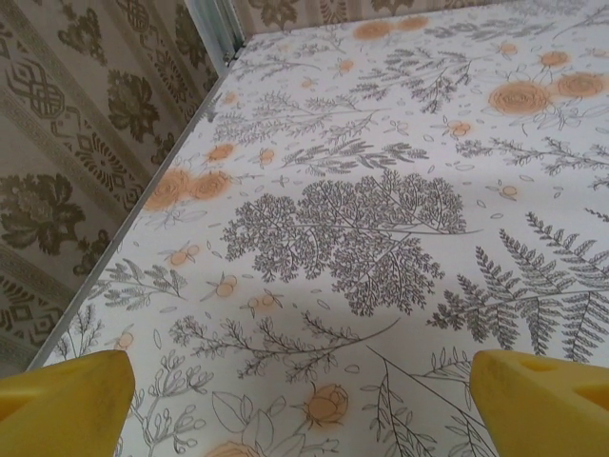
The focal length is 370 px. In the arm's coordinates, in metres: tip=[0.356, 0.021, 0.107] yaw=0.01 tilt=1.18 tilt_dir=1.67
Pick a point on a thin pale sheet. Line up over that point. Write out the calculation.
Thin pale sheet: pixel (382, 209)
Where the gripper would land: (359, 441)
Error right in the image: about 0.027 m
Error up in the image: about 0.129 m
Image right, in the arm's axes = (cos(yaw), sin(yaw)) = (cos(0.01), sin(0.01)) = (1.000, 0.010)
Image up, in the arm's axes = (-sin(yaw), cos(yaw)) = (-0.010, 1.000)
Move = error right * image right + error up * image up = 0.027 * (1.000, 0.010) + 0.129 * (-0.010, 1.000) = (0.026, 0.129) m
Target = tip + move = (0.356, 0.021) + (0.026, 0.129) = (0.382, 0.150) m
Length of the move = sqrt(0.026^2 + 0.129^2) = 0.132 m
Lined up already (within 0.02 m)? 0.132 >= 0.02, so no
